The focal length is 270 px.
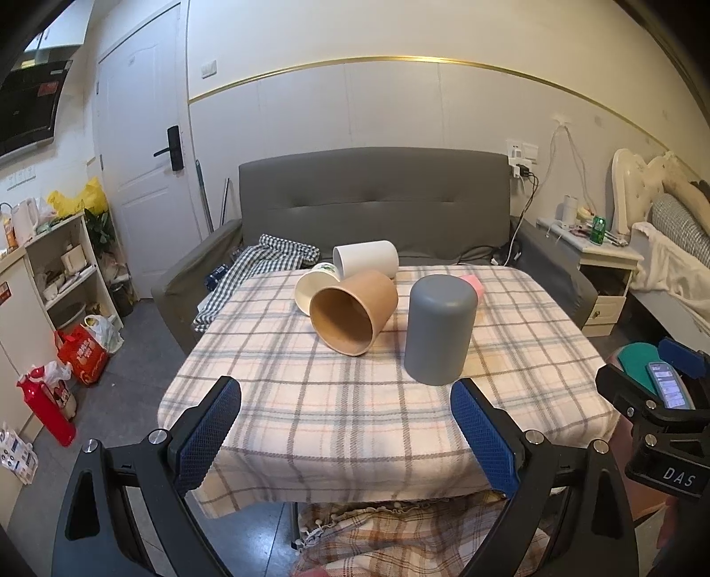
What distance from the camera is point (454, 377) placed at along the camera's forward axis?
0.270 meters

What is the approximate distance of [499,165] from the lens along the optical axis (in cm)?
85.3

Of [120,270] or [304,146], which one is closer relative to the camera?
[304,146]

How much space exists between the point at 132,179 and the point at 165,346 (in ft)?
3.423

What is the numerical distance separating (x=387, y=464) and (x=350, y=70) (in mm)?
1259

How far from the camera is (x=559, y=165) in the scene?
0.860 meters

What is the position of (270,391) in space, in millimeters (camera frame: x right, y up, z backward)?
(-80, -95, -279)

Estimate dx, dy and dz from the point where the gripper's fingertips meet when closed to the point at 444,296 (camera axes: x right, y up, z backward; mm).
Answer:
(89, 41, -104)

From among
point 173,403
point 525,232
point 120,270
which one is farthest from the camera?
point 120,270

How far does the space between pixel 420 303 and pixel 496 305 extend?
0.227 metres

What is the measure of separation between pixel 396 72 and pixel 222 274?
1.076 meters

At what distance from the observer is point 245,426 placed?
0.782ft

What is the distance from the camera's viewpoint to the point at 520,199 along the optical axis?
3.232 ft

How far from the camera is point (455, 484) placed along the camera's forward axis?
21.2 centimetres

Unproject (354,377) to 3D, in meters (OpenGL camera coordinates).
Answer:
(0.011, -0.081, -0.291)

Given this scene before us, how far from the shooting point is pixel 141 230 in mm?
1335

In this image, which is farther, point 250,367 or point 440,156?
point 440,156

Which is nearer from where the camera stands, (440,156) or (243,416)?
(243,416)

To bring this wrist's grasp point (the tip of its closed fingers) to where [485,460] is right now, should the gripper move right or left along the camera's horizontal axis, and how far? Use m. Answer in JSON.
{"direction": "right", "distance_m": 0.048}

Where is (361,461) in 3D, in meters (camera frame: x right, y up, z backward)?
(0.014, -0.134, -0.206)

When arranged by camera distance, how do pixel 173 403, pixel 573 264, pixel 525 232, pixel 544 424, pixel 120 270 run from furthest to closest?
1. pixel 120 270
2. pixel 525 232
3. pixel 573 264
4. pixel 173 403
5. pixel 544 424

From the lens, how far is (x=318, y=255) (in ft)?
3.508

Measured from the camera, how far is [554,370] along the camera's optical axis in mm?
255

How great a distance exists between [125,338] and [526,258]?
2081 mm

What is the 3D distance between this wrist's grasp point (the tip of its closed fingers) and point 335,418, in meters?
0.138

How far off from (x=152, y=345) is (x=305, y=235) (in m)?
1.012

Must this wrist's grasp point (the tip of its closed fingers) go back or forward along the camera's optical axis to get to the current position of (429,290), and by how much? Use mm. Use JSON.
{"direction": "forward", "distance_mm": 114}
